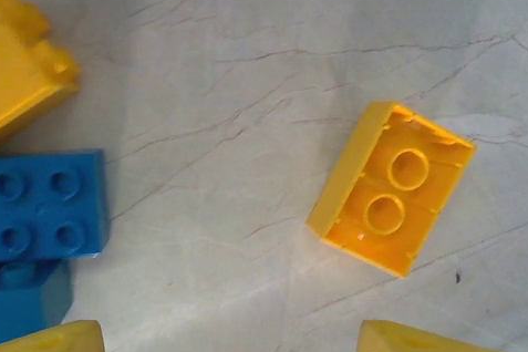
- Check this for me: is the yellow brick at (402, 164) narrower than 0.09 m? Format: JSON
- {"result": true}
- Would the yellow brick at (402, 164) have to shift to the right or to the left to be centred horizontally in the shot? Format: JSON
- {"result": "left"}
